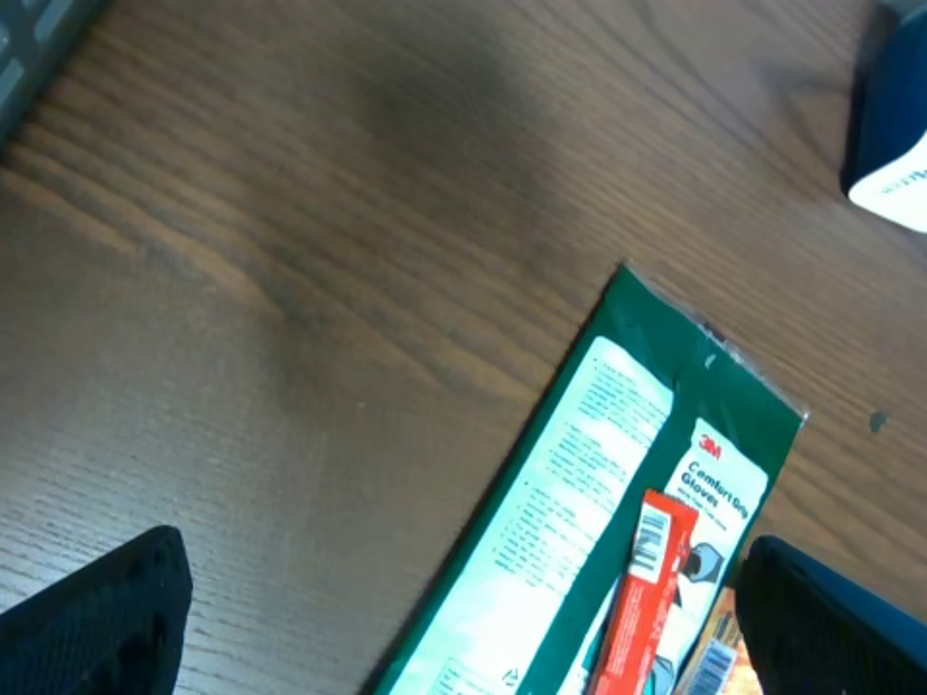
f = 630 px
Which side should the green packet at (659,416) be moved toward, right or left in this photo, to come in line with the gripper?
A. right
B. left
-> B
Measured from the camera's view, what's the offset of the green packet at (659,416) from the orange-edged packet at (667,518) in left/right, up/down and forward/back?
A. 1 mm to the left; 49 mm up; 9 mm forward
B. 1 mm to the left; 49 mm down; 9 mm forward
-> A
